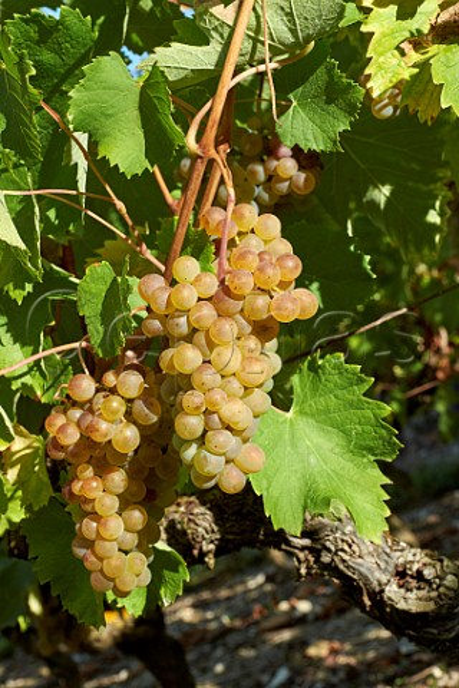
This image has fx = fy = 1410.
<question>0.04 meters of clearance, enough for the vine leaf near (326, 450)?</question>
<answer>No.</answer>
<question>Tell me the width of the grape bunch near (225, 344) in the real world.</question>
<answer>I'd say 0.082 meters.</answer>
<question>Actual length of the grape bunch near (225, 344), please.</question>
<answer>It comes to about 0.166 meters.</answer>
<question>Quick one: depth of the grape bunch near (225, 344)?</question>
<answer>0.807 meters.</answer>
